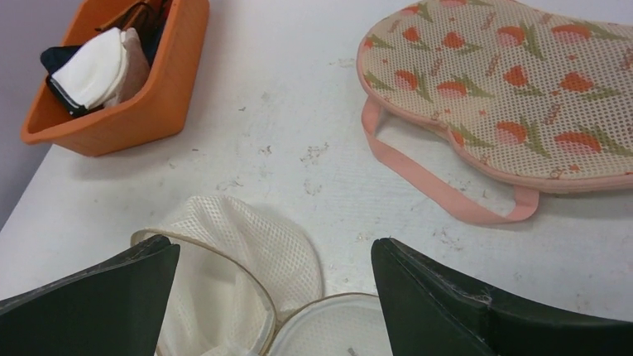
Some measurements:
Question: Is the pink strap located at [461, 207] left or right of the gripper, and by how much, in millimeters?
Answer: right by 171 millimeters

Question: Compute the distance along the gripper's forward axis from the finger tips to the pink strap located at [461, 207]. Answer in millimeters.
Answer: 123 millimeters

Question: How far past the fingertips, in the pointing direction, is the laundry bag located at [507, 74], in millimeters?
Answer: 217 millimeters

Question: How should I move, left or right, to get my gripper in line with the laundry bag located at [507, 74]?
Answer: right

